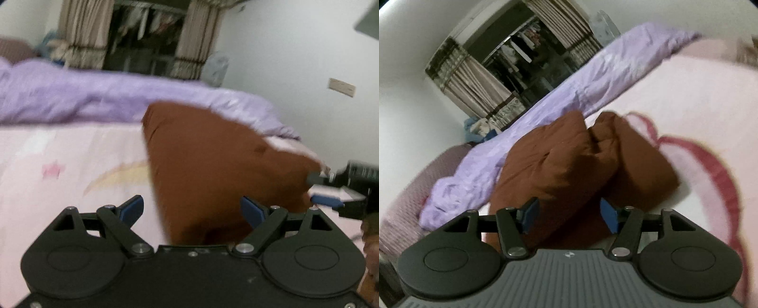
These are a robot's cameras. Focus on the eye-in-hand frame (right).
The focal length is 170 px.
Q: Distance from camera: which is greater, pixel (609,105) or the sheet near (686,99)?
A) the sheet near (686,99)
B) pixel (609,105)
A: B
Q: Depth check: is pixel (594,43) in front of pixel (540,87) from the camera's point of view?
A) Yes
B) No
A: A
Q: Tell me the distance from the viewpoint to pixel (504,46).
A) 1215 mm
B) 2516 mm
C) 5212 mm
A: B
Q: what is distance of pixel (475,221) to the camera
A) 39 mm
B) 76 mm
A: B
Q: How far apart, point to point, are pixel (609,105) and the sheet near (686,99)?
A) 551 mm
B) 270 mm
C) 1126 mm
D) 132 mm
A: B
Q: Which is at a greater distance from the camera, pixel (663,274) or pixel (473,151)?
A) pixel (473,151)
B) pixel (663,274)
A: A
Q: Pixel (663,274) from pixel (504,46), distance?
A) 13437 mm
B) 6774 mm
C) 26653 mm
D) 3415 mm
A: D
